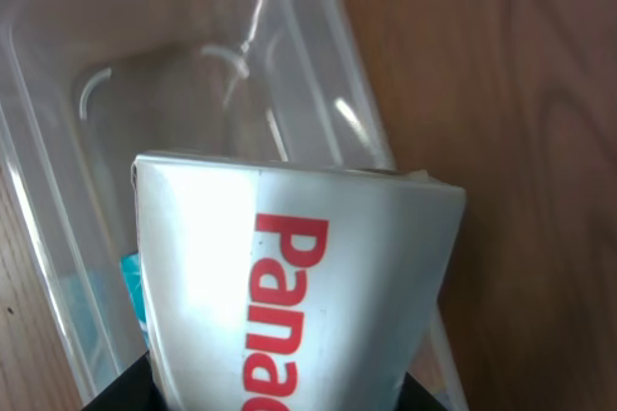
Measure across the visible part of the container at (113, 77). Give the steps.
True size: about 22.0 cm
Edge pixels: (20, 200), (365, 85)
Size in pixels = sqrt((365 - 20)^2 + (200 - 85)^2) = 364 px
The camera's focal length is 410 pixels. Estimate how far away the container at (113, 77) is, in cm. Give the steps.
Distance from the camera = focal length * true size / size in pixels = 410 * 22.0 / 364 = 24.8 cm
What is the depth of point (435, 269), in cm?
6.3
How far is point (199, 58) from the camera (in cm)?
24.7
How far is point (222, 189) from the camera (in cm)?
6.1
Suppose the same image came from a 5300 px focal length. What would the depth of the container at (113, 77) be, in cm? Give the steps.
Distance from the camera = focal length * true size / size in pixels = 5300 * 22.0 / 364 = 320.3 cm
